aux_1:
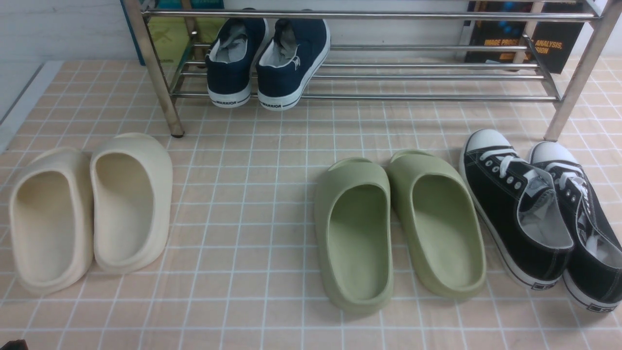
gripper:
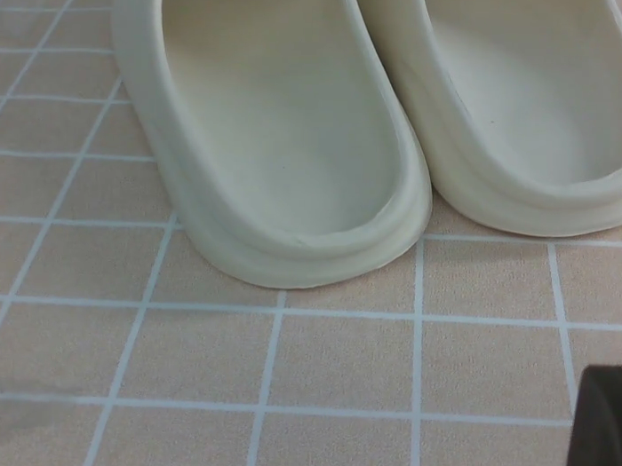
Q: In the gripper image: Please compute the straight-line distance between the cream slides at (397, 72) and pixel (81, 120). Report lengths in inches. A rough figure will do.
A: 6 inches
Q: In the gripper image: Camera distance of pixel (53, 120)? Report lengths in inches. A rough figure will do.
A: 15 inches
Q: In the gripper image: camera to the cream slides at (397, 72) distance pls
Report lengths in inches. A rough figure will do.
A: 13 inches
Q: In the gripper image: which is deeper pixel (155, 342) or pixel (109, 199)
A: pixel (109, 199)
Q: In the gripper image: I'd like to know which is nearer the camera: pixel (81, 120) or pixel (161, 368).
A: pixel (161, 368)
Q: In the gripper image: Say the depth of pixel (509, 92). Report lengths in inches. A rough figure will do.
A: 13 inches
